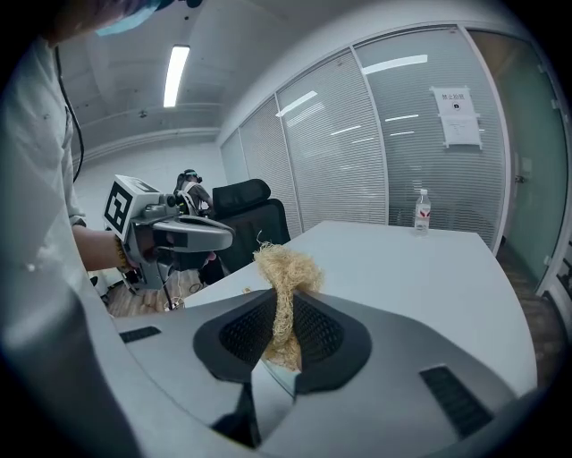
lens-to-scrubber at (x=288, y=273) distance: 10.9cm
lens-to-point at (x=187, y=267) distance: 14.3cm
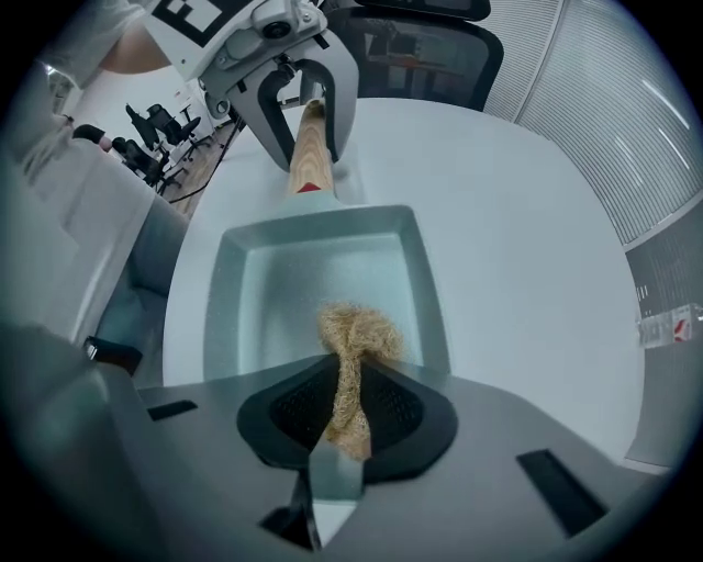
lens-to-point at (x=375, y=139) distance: 18.7cm
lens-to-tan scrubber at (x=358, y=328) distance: 11.0cm
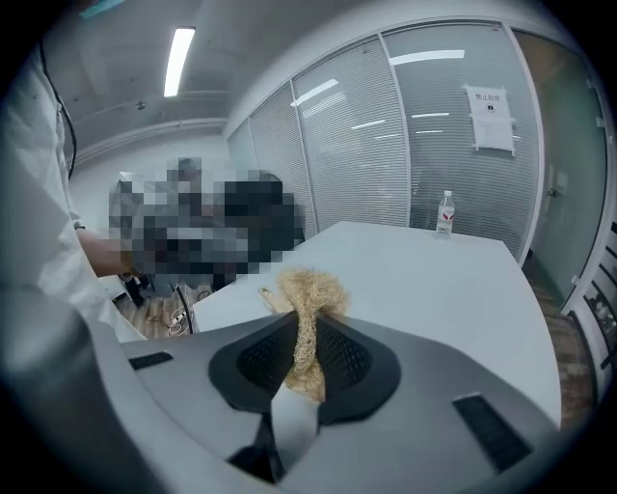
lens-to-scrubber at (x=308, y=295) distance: 10.9cm
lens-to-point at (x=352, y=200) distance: 133.1cm
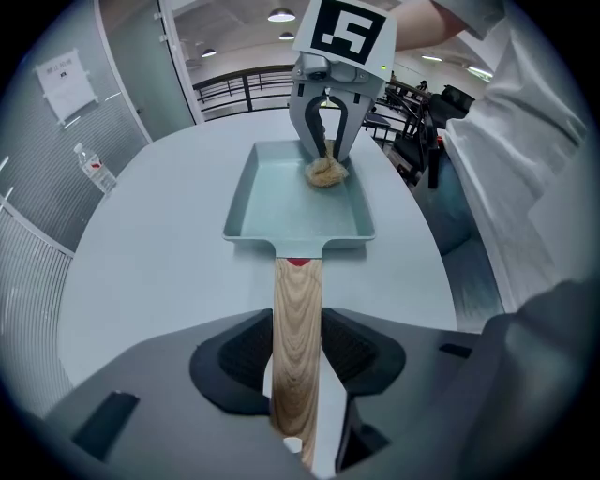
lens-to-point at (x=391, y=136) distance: 134.3cm
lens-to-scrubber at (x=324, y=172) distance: 17.9cm
